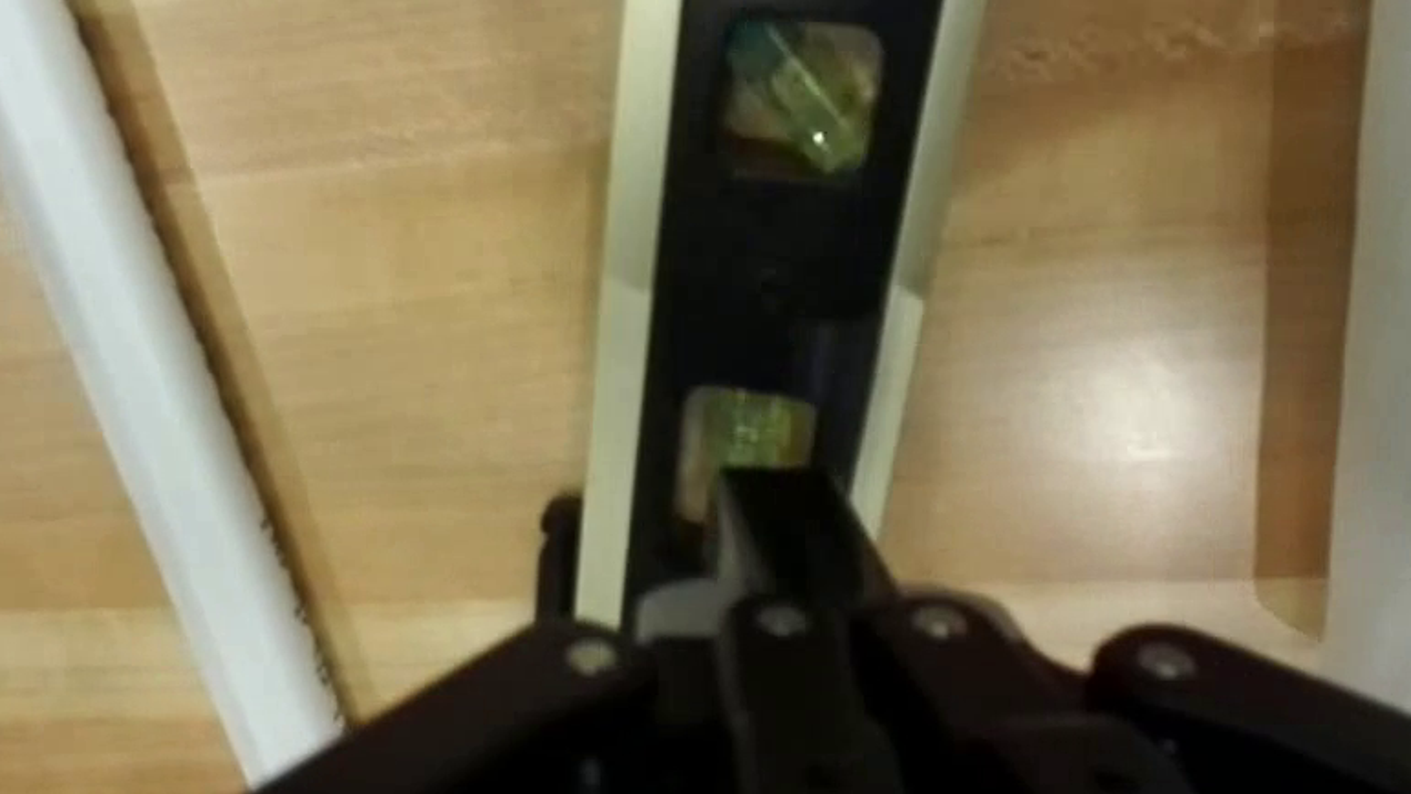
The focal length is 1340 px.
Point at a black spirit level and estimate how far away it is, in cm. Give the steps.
Location: (780, 253)
Endpoints: (609, 167), (946, 204)
Apparent span = √((946 − 609)² + (204 − 167)²) = 339 px
True span ≈ 4.0 cm
Depth = focal length × true span / apparent span = 1340 × 4.0 / 339 = 15.8 cm
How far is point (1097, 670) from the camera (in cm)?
12.3
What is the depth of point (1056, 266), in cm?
18.9
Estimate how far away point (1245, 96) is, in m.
0.173
